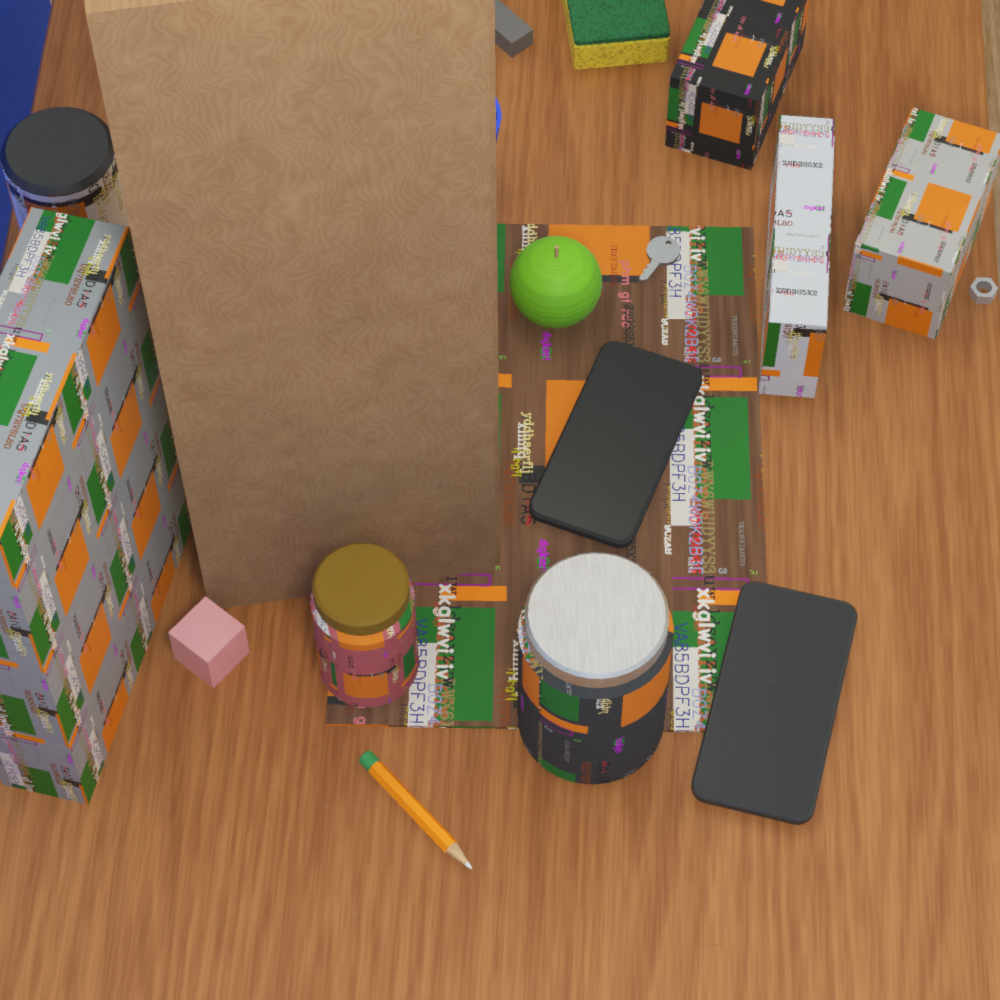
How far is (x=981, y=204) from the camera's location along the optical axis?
1687mm

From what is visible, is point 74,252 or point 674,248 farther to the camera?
point 674,248

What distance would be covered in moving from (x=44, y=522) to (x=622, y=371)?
480 millimetres

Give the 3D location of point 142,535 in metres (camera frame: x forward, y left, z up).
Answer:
(1.512, 0.212, -0.021)

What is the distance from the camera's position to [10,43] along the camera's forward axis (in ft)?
8.008

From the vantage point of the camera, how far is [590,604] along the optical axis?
56.43 inches

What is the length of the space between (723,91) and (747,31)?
0.184ft

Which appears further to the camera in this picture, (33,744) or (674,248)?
(674,248)

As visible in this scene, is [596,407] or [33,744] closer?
[33,744]

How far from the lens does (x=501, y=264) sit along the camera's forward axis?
5.670 ft

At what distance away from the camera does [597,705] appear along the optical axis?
4.693 feet

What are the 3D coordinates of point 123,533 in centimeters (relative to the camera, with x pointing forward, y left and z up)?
(147.2, 21.7, -1.9)

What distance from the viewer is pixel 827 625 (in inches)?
61.84

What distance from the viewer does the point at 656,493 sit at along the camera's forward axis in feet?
5.353

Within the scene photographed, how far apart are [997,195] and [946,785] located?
4.281ft

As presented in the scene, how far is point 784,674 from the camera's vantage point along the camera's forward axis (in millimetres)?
1553

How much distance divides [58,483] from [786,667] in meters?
0.476
